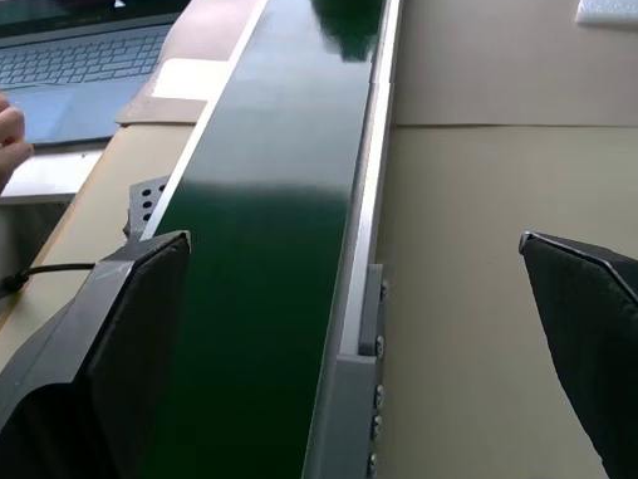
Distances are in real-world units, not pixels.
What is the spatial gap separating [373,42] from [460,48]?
14.0 centimetres

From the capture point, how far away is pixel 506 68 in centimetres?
35.3

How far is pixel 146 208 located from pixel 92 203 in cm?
6.9

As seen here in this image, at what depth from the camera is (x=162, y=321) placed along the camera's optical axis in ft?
0.280

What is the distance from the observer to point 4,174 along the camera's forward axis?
1.148 feet

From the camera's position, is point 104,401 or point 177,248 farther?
point 177,248

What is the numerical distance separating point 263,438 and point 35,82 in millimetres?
557

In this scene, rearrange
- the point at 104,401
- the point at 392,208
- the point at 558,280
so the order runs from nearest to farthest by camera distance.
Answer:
1. the point at 104,401
2. the point at 558,280
3. the point at 392,208

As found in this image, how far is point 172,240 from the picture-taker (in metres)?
0.096

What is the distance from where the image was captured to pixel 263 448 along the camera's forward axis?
0.462 feet

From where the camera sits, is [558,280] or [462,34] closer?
[558,280]

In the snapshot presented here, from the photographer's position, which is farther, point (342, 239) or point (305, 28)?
point (305, 28)

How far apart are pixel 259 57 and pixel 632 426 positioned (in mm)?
254

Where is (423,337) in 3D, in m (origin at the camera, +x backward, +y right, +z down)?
(-0.230, 0.048, 0.045)

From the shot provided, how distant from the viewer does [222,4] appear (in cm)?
44.0

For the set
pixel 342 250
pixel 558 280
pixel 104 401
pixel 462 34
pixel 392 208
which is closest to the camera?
pixel 104 401

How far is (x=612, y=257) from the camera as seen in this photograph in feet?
0.269

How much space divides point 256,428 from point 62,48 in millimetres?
604

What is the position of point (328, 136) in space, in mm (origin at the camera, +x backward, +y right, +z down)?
(-223, 4, -47)

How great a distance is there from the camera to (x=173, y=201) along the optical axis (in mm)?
212

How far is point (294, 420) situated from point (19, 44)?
2.201 ft

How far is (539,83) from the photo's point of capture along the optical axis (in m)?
0.338

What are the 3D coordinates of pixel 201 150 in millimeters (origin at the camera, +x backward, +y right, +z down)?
(-232, -55, -42)
